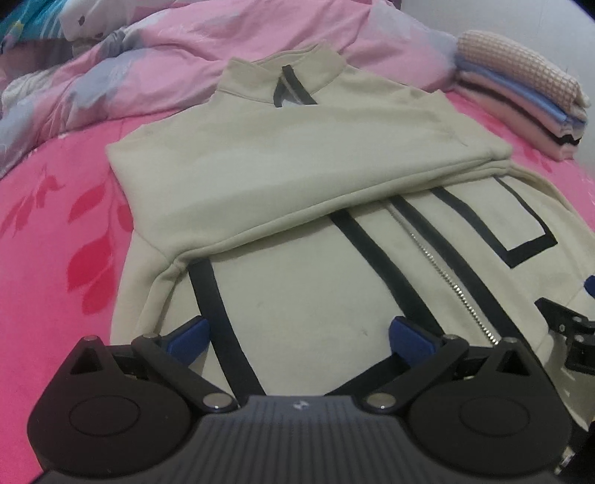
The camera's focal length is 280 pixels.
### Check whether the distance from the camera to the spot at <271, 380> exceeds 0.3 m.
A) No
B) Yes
A

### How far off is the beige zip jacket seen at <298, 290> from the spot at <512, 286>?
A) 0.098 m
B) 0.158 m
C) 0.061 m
B

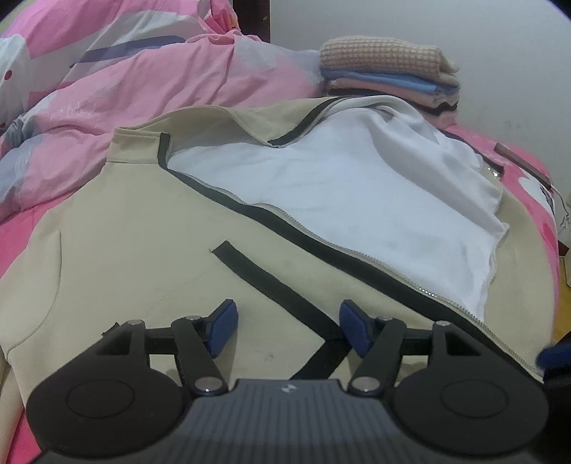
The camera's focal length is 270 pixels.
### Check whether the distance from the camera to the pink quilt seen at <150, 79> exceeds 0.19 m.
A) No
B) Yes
B

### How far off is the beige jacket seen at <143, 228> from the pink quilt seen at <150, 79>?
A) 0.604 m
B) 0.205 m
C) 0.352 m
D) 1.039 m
C

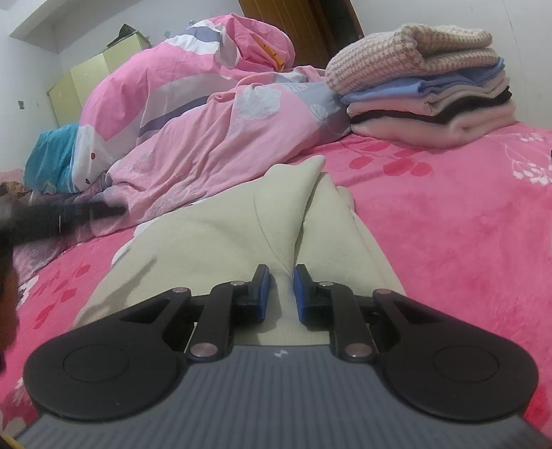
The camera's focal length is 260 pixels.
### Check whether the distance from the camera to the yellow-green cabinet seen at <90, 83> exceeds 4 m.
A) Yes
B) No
B

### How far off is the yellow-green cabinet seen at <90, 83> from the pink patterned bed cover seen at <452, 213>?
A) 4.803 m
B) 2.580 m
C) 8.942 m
B

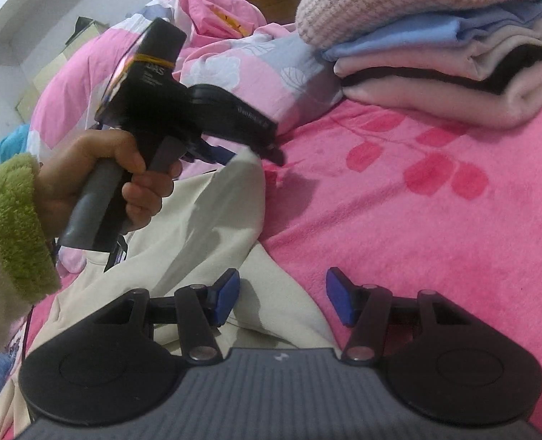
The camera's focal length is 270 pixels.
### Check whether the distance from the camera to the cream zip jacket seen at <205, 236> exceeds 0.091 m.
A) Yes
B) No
A

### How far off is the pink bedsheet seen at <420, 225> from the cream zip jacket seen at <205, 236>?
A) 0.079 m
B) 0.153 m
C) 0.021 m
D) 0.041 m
B

